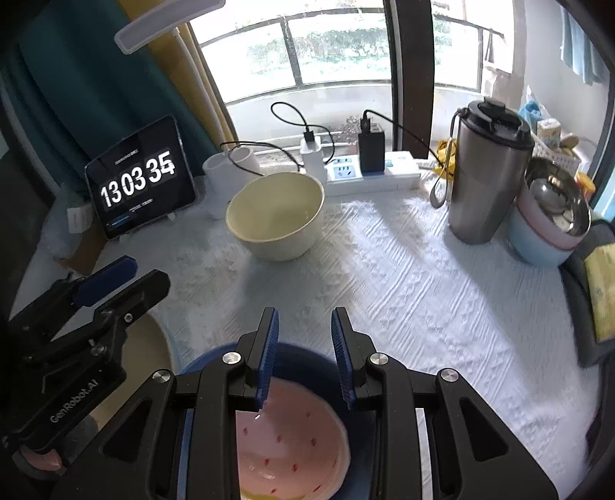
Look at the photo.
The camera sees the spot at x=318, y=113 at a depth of 159.8 cm.
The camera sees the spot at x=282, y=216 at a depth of 32.3 cm.
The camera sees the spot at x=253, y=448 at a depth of 15.9 cm.
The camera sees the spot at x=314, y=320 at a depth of 24.2 cm.
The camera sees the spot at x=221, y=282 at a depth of 29.4 cm.
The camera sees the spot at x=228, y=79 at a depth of 146.7 cm.
